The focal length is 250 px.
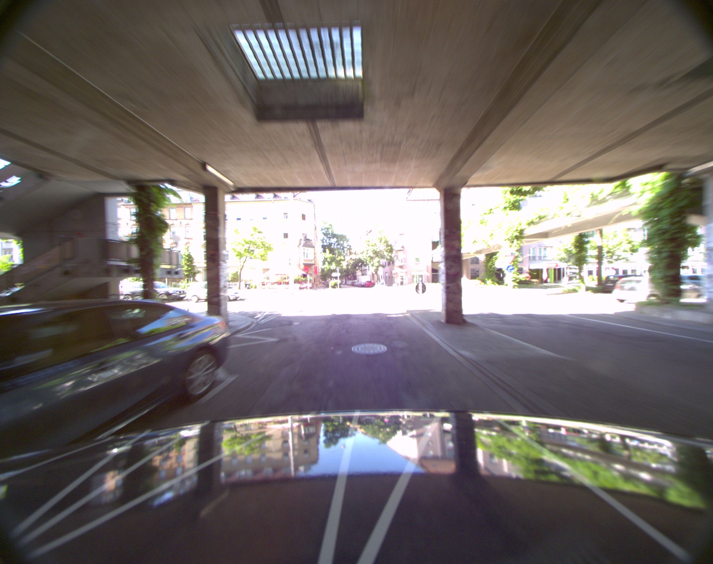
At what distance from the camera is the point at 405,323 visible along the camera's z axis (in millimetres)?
9275

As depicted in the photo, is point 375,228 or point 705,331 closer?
point 705,331

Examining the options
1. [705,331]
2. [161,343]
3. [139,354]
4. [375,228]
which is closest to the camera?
[139,354]

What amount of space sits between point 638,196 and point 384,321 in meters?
11.3

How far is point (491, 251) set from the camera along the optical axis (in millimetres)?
31166

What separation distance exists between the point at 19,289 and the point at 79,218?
10.2ft

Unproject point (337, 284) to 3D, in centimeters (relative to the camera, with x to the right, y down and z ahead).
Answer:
(-323, -7, 3985)

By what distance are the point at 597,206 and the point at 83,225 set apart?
23.5m

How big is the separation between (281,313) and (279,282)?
27.3 meters

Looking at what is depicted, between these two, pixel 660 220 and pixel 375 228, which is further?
pixel 375 228

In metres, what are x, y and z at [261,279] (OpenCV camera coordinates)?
(-15.14, -0.81, 39.26)

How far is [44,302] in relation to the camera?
349 inches

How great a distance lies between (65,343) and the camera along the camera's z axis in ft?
7.78

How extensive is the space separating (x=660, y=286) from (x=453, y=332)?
29.0ft

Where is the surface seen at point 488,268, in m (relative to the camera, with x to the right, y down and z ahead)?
(17.61, -2.14, 33.84)

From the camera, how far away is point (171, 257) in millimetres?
11307

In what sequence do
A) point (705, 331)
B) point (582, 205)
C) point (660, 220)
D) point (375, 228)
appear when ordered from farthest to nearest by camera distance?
point (375, 228), point (582, 205), point (660, 220), point (705, 331)

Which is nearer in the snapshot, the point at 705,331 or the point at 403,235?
the point at 705,331

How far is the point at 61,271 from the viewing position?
9905 millimetres

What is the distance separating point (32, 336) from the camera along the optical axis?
2.02 m

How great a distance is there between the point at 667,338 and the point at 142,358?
1154 cm

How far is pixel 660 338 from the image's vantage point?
6.87m

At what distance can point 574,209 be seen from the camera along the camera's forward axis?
1355 centimetres
